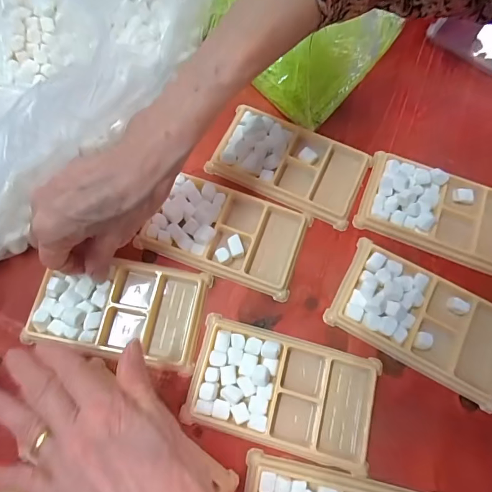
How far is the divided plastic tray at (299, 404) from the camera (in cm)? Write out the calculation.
Edge pixels: (193, 371), (370, 421)
Real size ≈ 13.6 cm
Size in the image = √((370 - 193)² + (421 - 371)²) = 184 px
Focal length ≈ 370 px
Depth = focal length · real size / size in the image = 370 · 13.6 / 184 = 27.3 cm
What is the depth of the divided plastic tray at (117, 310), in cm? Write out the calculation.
Edge pixels: (37, 293), (200, 325)
Real size ≈ 13.4 cm
Size in the image = √((200 - 37)² + (325 - 293)²) = 166 px
Depth = focal length · real size / size in the image = 370 · 13.4 / 166 = 29.9 cm
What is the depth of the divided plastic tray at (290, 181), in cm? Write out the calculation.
Edge pixels: (224, 135), (358, 194)
Real size ≈ 13.3 cm
Size in the image = √((358 - 224)² + (194 - 135)²) = 146 px
Depth = focal length · real size / size in the image = 370 · 13.3 / 146 = 33.7 cm
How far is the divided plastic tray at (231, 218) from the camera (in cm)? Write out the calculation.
Edge pixels: (136, 236), (289, 294)
Real size ≈ 14.0 cm
Size in the image = √((289 - 136)² + (294 - 236)²) = 164 px
Depth = focal length · real size / size in the image = 370 · 14.0 / 164 = 31.6 cm
